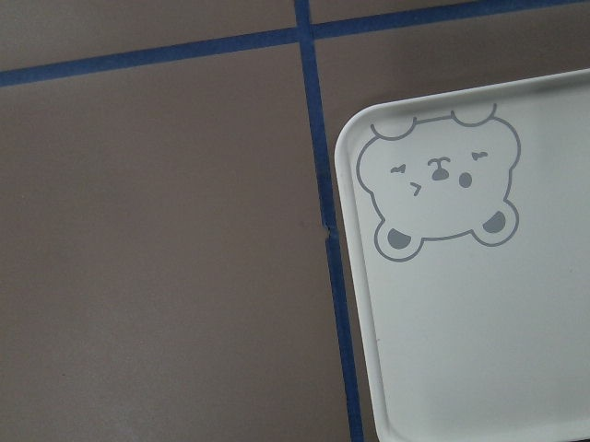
Q1. At what distance from the camera does the surface at (263, 411) appear?
A1. 0.326 m

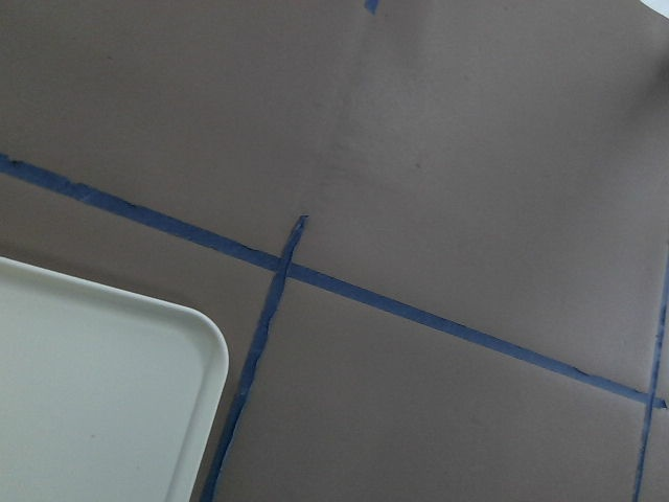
Q2. At what distance from the camera does the surface at (515, 415) appear?
A2. 0.407 m

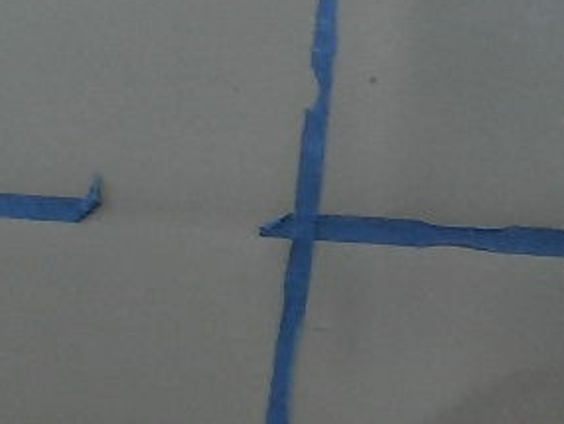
Q3. At what distance from the camera does the surface at (371, 180) appear?
A3. 0.341 m

